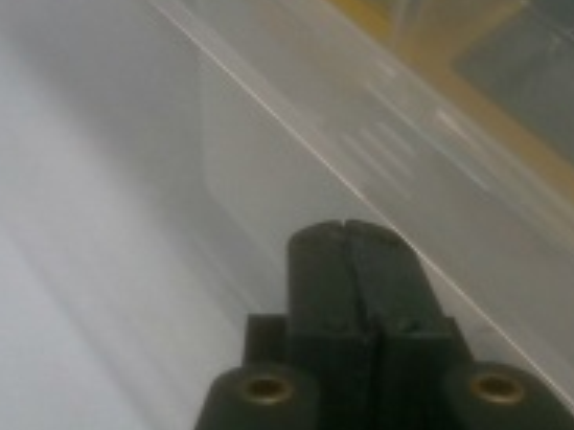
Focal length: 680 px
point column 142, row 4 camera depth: 25 cm.
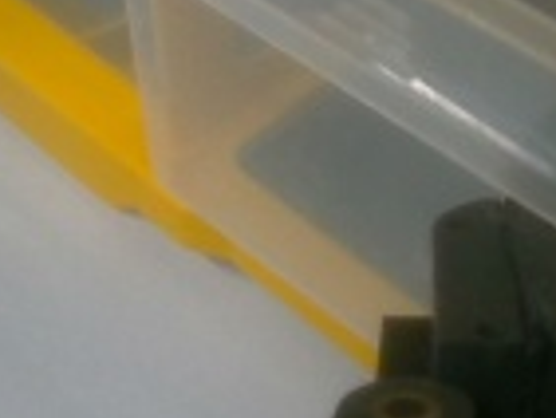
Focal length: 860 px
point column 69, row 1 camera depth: 20 cm.
